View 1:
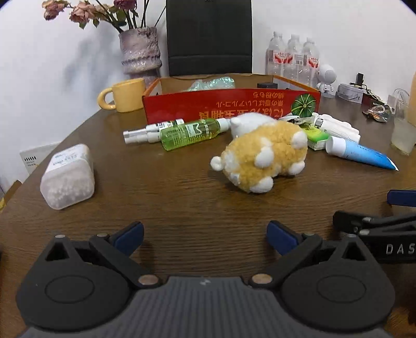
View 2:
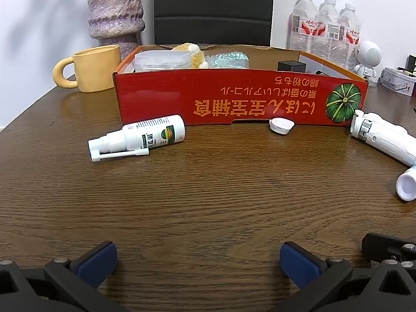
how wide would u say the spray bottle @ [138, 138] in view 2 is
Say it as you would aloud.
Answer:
three centimetres
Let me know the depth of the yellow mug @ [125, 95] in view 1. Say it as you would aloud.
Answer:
forty-four centimetres
